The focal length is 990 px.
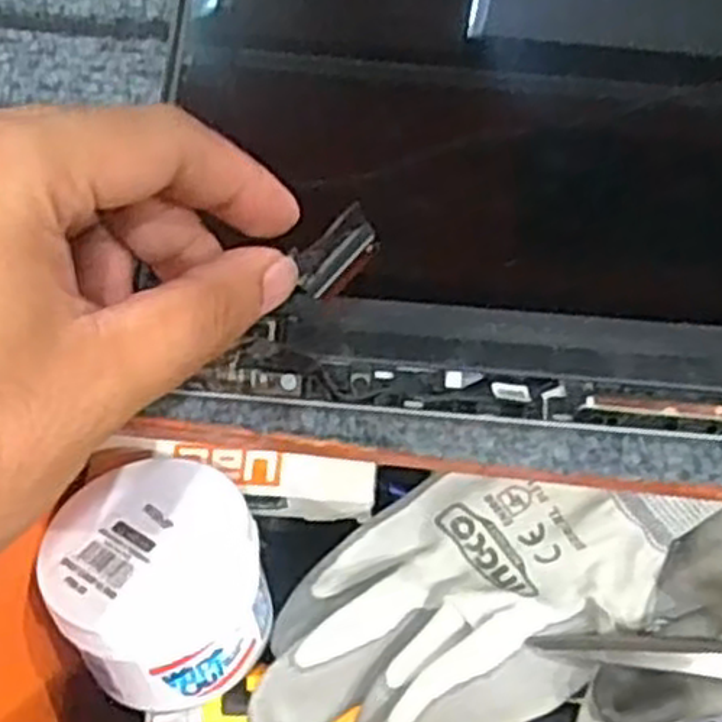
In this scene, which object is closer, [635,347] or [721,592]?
[635,347]

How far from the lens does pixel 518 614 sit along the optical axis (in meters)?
0.37

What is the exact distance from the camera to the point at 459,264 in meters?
0.94

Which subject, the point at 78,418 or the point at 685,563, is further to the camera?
the point at 685,563

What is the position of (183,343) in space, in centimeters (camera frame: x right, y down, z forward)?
(-3.7, -0.4, 20.5)

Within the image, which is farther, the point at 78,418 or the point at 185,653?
the point at 185,653

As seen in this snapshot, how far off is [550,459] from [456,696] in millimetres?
125

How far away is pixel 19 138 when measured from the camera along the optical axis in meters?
0.17

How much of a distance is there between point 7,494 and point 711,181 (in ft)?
2.87

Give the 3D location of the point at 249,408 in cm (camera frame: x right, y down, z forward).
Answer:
(-3.1, 1.3, 27.9)

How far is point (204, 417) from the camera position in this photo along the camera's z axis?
0.28 m

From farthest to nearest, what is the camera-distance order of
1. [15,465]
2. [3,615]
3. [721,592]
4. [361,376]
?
[721,592] → [3,615] → [361,376] → [15,465]

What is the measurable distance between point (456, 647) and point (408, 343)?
13.6 centimetres

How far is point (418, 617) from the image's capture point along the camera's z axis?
36.8 centimetres

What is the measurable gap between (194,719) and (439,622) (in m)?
0.10

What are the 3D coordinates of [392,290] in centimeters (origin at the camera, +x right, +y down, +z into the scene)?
(2.9, -6.6, 91.9)

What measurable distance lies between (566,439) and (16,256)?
16.3 cm

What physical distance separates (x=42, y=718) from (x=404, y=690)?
0.474 feet

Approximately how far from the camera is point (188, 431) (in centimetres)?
27.9

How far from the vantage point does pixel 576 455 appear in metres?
0.28

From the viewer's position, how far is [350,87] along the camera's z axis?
805mm

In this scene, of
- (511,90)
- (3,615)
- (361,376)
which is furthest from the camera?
(511,90)

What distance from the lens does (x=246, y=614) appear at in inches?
14.23
